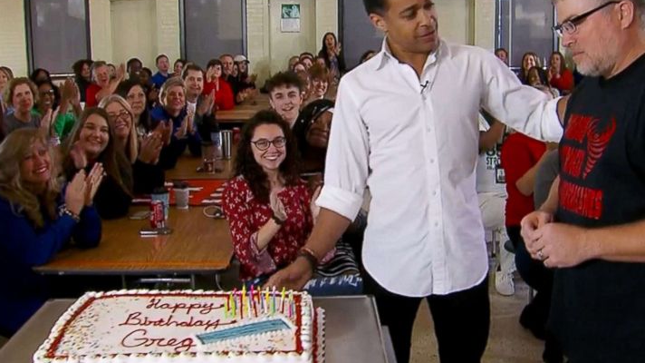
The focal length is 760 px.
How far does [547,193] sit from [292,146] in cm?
109

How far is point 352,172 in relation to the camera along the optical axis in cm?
214

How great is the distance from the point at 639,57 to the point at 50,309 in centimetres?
142

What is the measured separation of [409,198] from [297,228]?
3.80 feet

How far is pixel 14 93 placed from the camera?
589 cm

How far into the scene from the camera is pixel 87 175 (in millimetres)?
3406

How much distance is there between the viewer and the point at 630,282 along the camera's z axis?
1506mm

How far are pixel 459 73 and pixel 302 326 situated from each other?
91 cm

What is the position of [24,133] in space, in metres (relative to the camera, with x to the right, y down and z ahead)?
(-1.19, -0.19, 3.06)

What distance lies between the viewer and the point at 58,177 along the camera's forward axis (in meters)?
3.36

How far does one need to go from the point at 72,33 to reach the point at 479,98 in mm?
12387

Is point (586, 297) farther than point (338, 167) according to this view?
No

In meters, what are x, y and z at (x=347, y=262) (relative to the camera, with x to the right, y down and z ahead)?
(0.11, 0.37, 3.43)

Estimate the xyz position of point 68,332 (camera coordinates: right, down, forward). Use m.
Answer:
(-0.50, 0.30, 1.51)

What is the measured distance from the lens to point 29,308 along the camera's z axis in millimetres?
3051

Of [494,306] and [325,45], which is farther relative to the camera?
[325,45]

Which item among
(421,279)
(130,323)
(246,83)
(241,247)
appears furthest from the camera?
(246,83)

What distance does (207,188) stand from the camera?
4433mm

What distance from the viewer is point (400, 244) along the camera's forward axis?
209cm

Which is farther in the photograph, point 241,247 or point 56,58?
point 56,58

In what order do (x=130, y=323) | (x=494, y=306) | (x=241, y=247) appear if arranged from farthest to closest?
(x=494, y=306), (x=241, y=247), (x=130, y=323)

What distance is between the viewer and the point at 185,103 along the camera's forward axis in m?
6.01

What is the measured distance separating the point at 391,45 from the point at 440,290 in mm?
689
